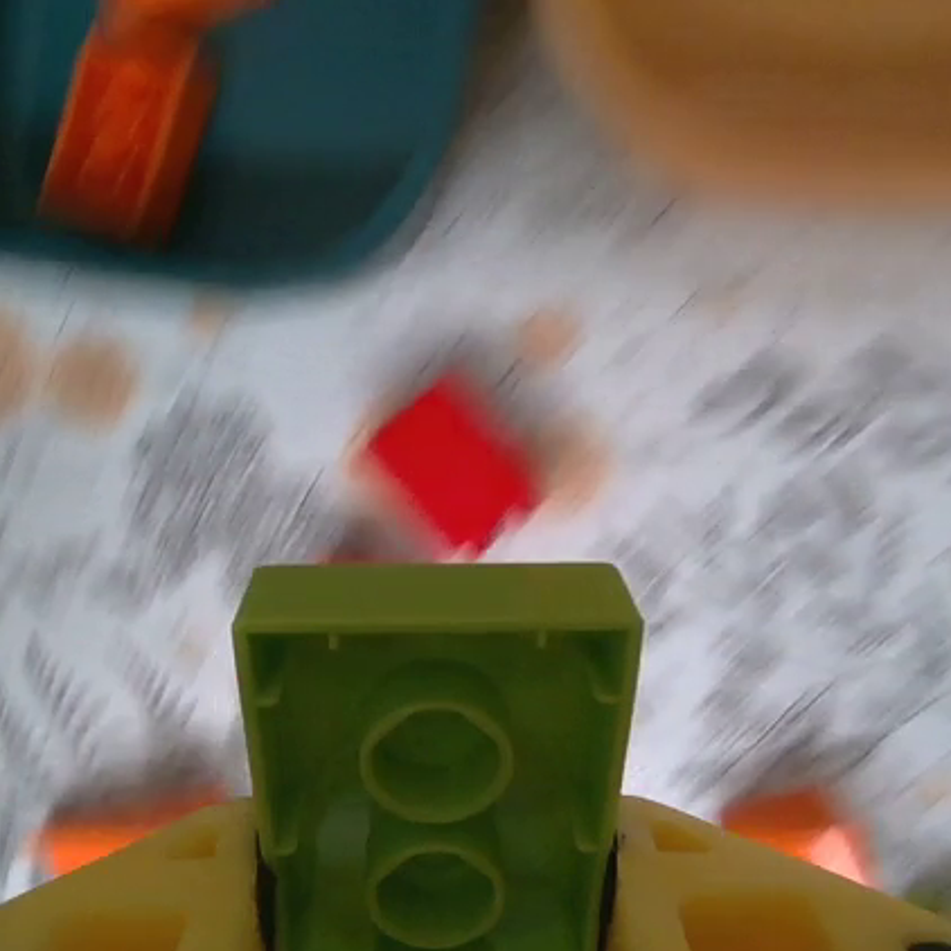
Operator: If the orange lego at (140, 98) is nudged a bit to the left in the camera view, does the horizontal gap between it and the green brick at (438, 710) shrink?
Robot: No.
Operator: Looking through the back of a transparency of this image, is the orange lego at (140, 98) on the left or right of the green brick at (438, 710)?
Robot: Right.
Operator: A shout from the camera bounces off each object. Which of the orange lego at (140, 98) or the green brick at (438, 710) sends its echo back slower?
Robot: The orange lego.
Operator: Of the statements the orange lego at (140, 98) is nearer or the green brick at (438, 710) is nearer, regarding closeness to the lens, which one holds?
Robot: The green brick is nearer.
